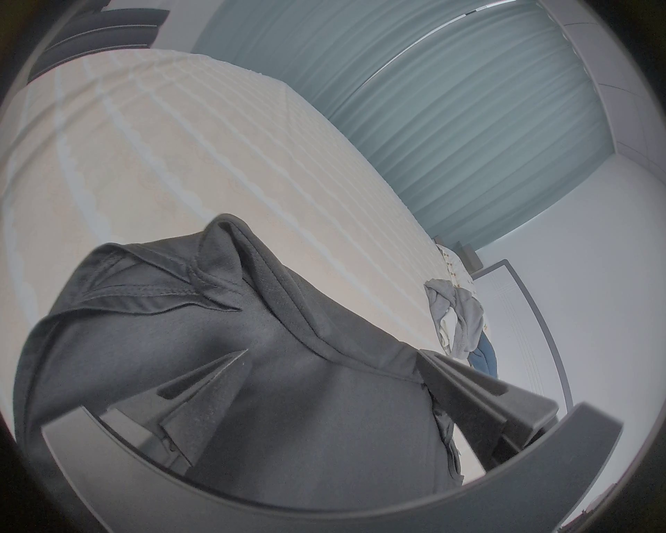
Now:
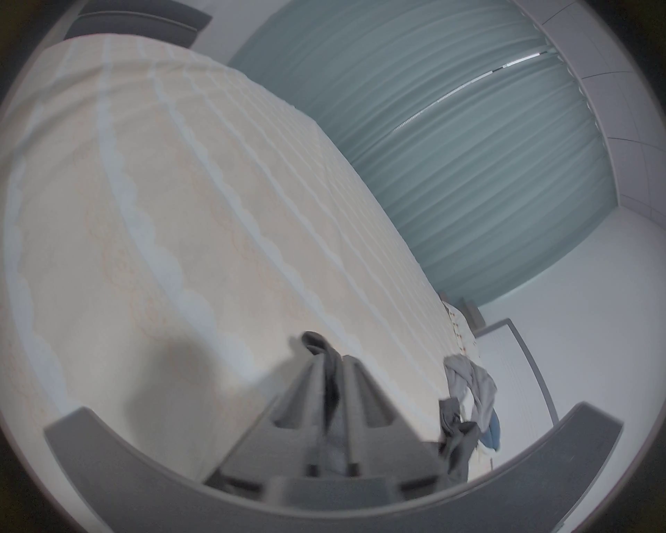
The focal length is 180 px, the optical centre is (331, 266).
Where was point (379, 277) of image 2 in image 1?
[335, 194]
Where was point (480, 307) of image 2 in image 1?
[477, 251]
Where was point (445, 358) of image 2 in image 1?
[427, 281]
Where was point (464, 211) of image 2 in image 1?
[450, 153]
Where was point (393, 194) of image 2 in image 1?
[375, 143]
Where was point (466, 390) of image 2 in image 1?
[449, 309]
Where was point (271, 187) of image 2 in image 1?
[227, 129]
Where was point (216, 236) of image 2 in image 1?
[187, 151]
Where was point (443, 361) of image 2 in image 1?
[423, 283]
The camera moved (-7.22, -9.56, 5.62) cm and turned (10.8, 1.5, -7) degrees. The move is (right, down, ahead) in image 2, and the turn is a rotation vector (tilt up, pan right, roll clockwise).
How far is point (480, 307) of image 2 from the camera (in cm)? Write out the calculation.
Match in image 1: (477, 251)
Lens distortion: too large to triangulate
Depth by eye ≈ 139.4 cm
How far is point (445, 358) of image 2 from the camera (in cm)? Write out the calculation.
Match in image 1: (427, 281)
Lens distortion: too large to triangulate
Depth by eye ≈ 44.8 cm
